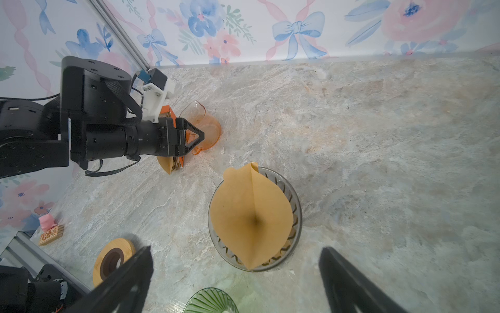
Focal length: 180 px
Looking at this frame, how far are the fingertips from the brown paper coffee filter seen at (251, 214)? In meters, please. Roughly is fine. Answer: 0.17 m
